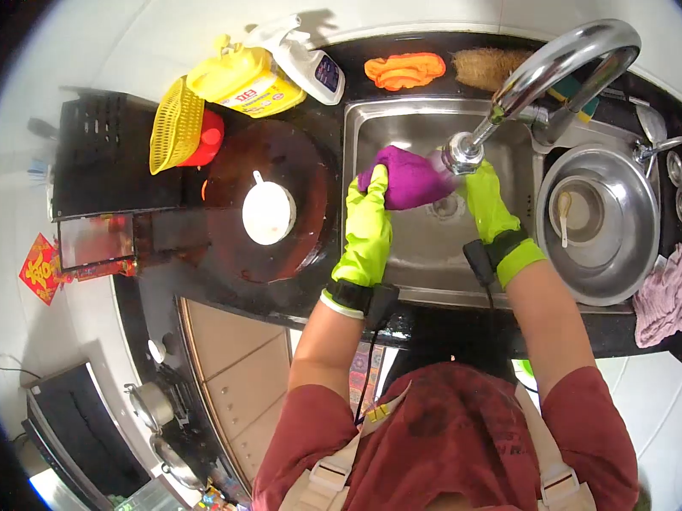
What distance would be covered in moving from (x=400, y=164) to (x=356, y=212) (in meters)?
0.101

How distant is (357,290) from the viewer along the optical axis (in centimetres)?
36.9

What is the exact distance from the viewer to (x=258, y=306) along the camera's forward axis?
60.8cm

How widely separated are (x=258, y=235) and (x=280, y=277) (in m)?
0.125

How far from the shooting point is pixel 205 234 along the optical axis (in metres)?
0.631

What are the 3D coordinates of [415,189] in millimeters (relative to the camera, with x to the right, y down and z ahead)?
(114, -104, 387)

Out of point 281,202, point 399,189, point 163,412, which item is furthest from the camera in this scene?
point 163,412

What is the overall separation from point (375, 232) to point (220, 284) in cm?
47.7

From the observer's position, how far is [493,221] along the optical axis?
0.336 metres

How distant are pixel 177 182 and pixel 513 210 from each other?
92.5 centimetres

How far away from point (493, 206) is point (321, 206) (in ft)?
0.958

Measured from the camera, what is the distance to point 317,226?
482 millimetres

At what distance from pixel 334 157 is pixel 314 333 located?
332 mm

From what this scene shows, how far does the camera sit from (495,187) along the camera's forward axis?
1.152 ft

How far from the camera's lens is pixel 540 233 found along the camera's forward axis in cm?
40.9

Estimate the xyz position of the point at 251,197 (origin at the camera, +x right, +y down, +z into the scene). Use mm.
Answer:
(-162, -104, 448)

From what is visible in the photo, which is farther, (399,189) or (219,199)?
(219,199)

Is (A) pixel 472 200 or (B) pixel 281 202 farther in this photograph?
(B) pixel 281 202

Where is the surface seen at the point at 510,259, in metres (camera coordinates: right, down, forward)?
(0.239, 0.005, 0.316)

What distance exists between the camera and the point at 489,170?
0.359 m

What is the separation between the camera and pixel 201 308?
202.1 cm

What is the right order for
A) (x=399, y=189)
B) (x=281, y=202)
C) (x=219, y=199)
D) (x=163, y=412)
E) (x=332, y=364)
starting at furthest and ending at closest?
(x=163, y=412) → (x=219, y=199) → (x=281, y=202) → (x=399, y=189) → (x=332, y=364)
